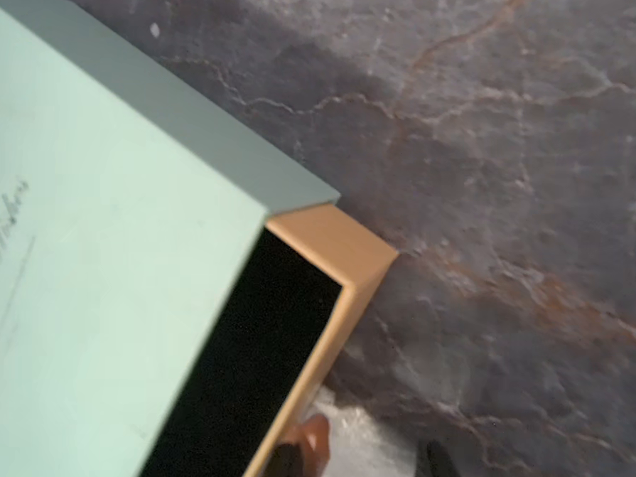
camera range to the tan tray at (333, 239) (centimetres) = 9
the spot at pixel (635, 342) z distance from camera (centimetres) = 9
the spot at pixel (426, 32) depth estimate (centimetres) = 9
